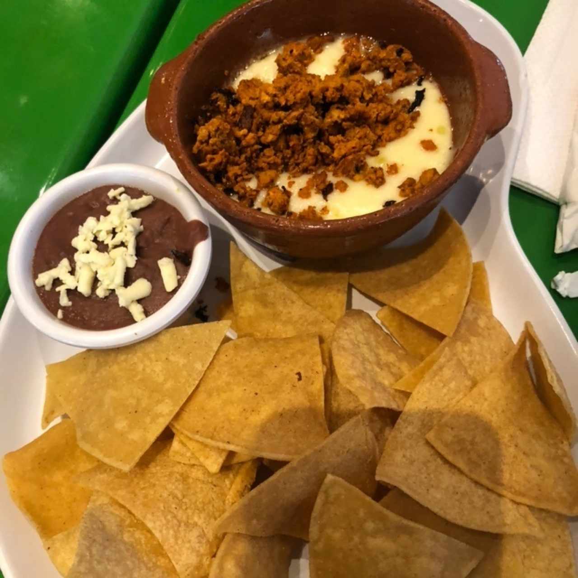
What's the minimum gripper opening that fits around the shredded white cheese at (103, 260) (metres)? No need to be exact.
=> approx. 0.04 m
Guess the length of the shredded white cheese at (103, 260). Give it in metres. No need to be exact.
=> approx. 0.06 m
Can you estimate how wide the white ceramic ramekin actually is (metres)? No need to be exact.
=> approx. 0.08 m
Give me a length estimate for the crumbled chorizo at (306, 123). Give it in metres. No need to be exact.
=> approx. 0.09 m
Checking: how far is the golden fried chip at (438, 472) from my camera right now (metres)? No need to be exact.
=> approx. 0.33 m
